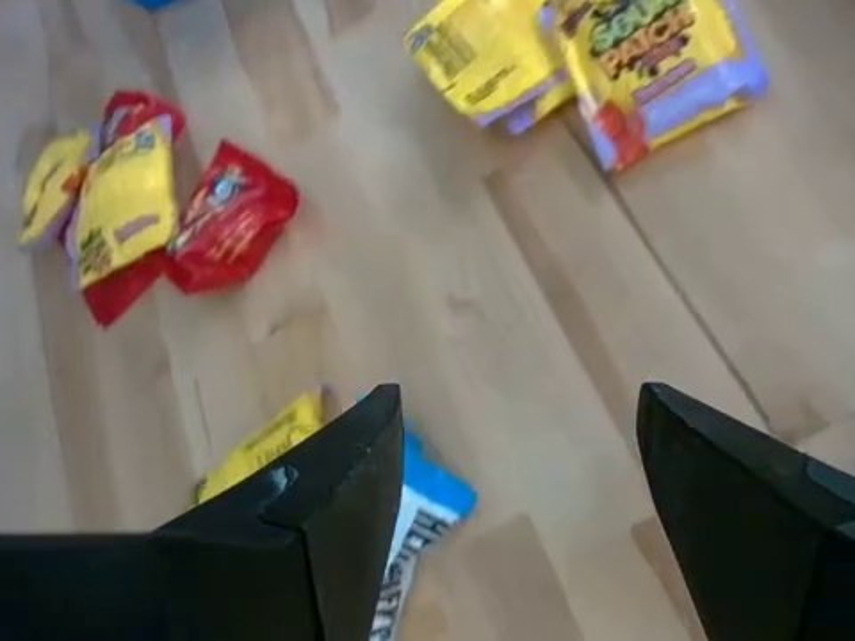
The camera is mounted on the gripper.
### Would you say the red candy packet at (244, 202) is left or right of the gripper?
left

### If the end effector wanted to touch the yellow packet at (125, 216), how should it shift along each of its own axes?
left by 18.8 centimeters, up by 0.2 centimeters and forward by 18.8 centimeters

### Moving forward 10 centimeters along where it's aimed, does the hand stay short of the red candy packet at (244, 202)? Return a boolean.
true

